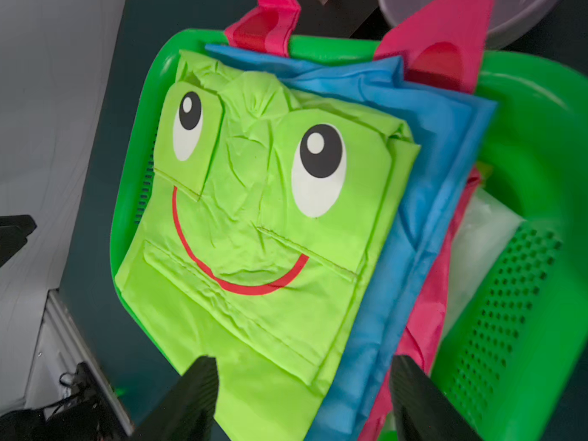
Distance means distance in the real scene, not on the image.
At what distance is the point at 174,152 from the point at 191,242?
0.075 m

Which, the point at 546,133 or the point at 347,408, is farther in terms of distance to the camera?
the point at 347,408

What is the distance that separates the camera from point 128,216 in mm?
310

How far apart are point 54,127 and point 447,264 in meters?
0.683

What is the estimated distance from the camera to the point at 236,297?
8.20 inches

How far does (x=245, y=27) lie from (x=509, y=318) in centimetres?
24.9

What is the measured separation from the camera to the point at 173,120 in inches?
9.72

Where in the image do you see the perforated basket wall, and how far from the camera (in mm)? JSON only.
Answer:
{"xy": [498, 317], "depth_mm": 182}

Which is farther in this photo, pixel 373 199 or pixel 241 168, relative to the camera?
pixel 241 168

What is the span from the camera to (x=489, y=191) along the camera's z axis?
0.186 metres

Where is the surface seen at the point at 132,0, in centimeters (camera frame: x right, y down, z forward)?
(-30.6, -38.7, 53.0)

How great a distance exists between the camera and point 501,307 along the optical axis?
18.1cm

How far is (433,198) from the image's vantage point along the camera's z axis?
0.148 m

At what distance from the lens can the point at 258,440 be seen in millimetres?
189

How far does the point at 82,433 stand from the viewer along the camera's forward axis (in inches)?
18.27

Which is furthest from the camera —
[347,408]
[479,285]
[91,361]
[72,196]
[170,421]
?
[72,196]

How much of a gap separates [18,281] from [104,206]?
0.940 ft

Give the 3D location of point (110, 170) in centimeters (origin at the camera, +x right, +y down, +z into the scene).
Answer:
(-34.8, -8.9, 53.8)
